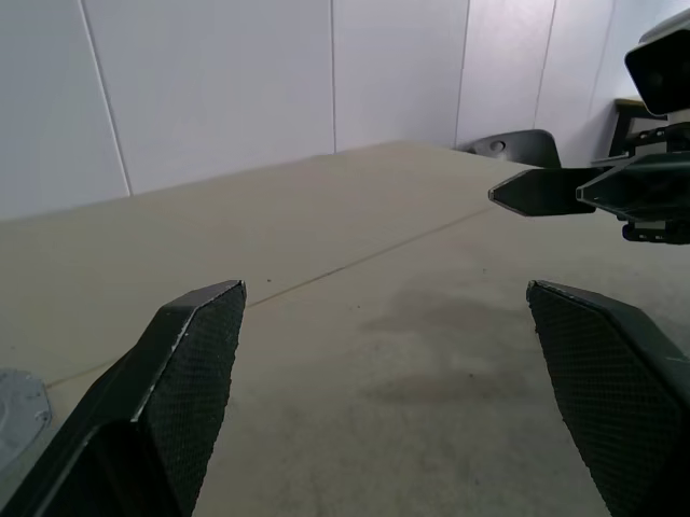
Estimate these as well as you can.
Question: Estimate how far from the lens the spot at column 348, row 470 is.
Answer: Approx. 20.7 centimeters

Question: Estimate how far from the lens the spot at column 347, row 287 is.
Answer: Approx. 36.3 centimeters

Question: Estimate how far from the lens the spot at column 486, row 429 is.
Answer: Approx. 22.9 centimeters

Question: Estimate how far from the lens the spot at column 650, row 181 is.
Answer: Approx. 16.7 centimeters

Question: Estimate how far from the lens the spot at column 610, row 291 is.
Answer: Approx. 35.2 centimeters

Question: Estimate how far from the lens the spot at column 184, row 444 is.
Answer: Approx. 6.9 centimeters

